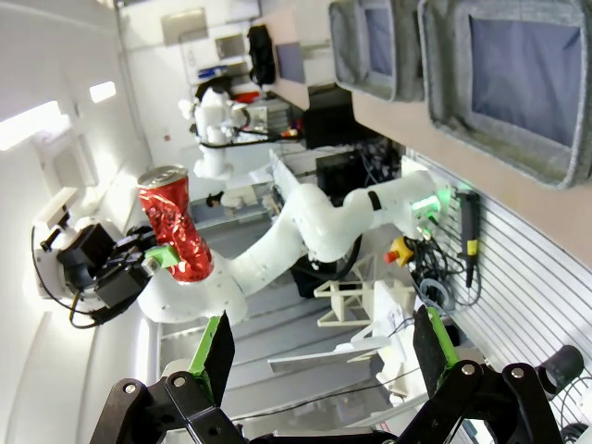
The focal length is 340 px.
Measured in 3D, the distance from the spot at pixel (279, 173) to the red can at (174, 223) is 239.6 cm.
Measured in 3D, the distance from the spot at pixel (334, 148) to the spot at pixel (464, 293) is 239.4 cm.
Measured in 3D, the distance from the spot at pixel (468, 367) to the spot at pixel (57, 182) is 286.1 cm.
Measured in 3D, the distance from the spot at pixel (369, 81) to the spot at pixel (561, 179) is 56.9 cm.
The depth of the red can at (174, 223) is 31.4 cm.
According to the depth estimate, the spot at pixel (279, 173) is 266.6 cm from the camera.
